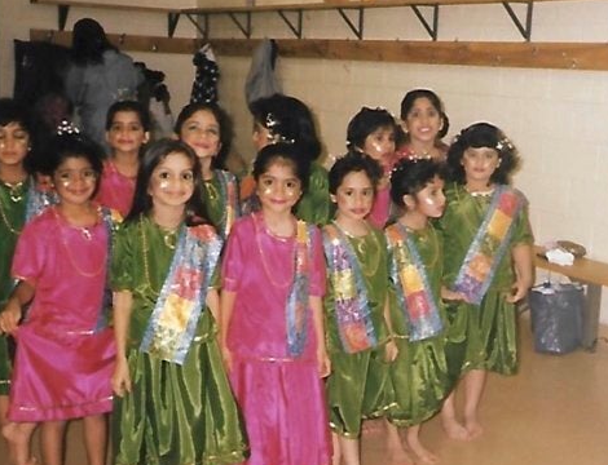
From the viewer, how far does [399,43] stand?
5.24m

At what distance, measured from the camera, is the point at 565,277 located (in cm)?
448

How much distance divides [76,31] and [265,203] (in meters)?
3.45

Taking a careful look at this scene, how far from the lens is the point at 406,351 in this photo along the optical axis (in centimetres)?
298

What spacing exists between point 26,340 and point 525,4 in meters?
2.95

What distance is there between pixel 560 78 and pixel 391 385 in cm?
201

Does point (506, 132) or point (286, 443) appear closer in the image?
point (286, 443)

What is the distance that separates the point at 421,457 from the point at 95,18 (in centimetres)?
498

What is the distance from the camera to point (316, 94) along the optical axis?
6149 mm

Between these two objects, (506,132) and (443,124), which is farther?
(506,132)

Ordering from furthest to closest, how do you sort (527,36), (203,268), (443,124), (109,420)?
(527,36) → (443,124) → (109,420) → (203,268)

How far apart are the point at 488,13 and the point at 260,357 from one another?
2.74 meters

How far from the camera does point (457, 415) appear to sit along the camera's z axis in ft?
11.7

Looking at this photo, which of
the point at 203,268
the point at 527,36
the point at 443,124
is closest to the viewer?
the point at 203,268

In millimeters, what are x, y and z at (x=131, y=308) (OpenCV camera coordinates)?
(-442, 194, 2451)

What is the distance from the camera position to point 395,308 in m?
2.96

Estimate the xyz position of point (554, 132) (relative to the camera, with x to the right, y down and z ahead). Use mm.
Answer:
(1151, -461, 4420)

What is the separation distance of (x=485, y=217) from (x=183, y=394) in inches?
50.5

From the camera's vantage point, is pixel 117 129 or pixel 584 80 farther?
pixel 584 80

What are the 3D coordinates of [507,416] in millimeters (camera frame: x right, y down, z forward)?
(750, 679, 3533)

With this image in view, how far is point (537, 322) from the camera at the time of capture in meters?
4.30

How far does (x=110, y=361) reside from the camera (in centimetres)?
266

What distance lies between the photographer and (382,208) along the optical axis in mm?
3389
